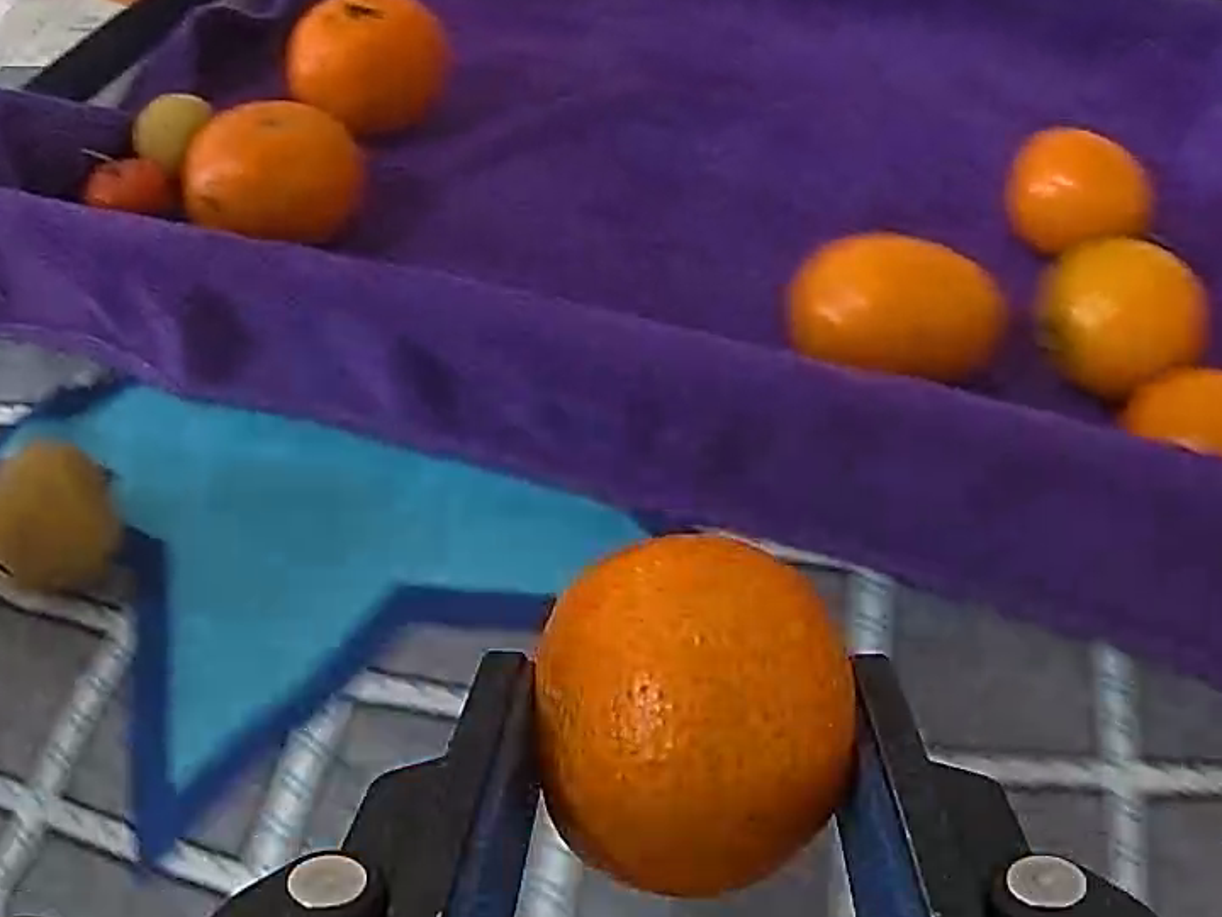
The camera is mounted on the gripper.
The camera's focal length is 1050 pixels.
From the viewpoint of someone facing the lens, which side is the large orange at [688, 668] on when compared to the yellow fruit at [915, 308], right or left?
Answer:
right
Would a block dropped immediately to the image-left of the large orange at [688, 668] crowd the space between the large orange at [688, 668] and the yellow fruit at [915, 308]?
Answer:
no
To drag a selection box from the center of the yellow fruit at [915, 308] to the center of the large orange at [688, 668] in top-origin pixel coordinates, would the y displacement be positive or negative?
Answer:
positive
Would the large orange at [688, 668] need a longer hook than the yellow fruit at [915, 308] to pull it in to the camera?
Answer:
no
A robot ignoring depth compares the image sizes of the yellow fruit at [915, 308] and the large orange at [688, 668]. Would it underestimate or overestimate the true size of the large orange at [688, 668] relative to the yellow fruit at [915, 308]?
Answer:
overestimate
